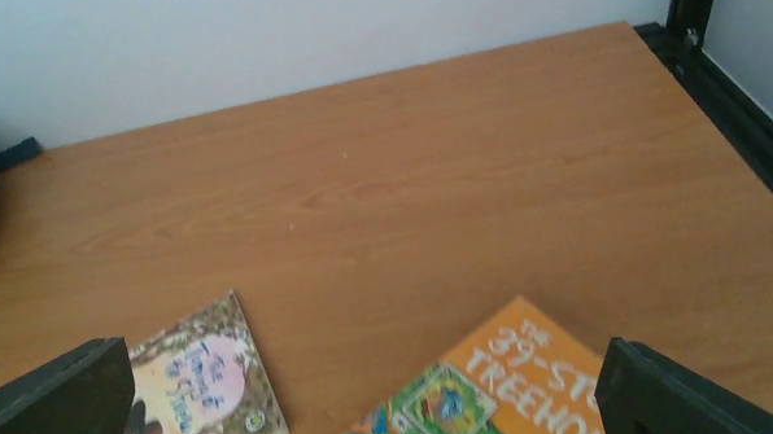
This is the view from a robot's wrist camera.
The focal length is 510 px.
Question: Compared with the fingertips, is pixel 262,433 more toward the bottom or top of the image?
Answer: bottom

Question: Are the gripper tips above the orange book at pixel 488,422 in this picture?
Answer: yes

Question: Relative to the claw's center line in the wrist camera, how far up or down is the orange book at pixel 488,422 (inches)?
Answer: down by 6.2

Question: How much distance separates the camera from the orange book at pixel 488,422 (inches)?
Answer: 10.6

